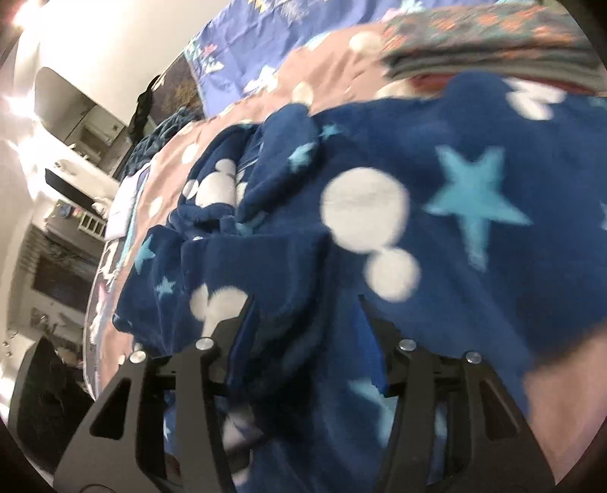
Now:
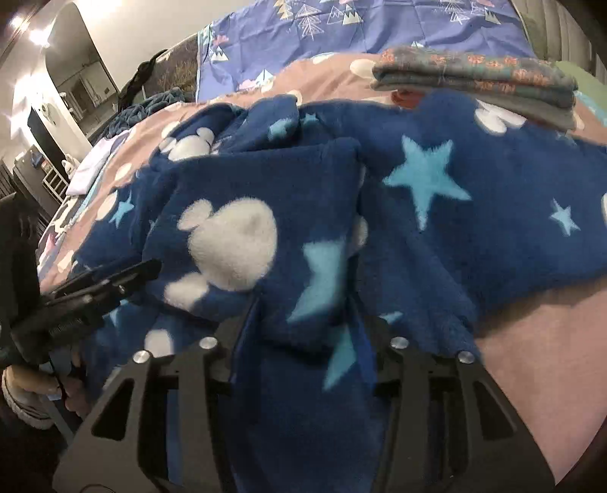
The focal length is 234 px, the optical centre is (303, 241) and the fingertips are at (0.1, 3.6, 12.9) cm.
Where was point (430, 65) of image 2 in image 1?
[443, 40]
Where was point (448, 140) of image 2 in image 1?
[491, 148]
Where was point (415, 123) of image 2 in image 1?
[447, 122]
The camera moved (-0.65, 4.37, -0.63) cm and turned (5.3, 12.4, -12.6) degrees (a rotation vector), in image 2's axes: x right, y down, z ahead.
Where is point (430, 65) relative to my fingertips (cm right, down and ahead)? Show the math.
Same point in image 1: (443, 40)
Lens distortion: too large to triangulate
Depth ≈ 14.6 cm
Right of the camera ≈ 11.9 cm
Down from the camera ≈ -16.5 cm
From the fingertips = (right, down, depth) - fingertips = (11.9, -16.5, 14.6) - (0.1, 3.6, 12.9) = (11.8, -20.1, 1.7) cm
Is that point where the fingertips would close? no
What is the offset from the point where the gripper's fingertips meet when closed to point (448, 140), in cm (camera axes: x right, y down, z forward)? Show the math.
Same point in image 1: (491, 148)
Lens distortion: too large to triangulate
Depth ≈ 11.9 cm
Right of the camera ≈ 9.4 cm
Down from the camera ≈ -6.5 cm
From the fingertips = (right, down, depth) - fingertips = (9.4, -6.5, 11.9) - (0.1, 3.6, 12.9) = (9.3, -10.1, -1.0) cm
Is that point where the fingertips would close? no
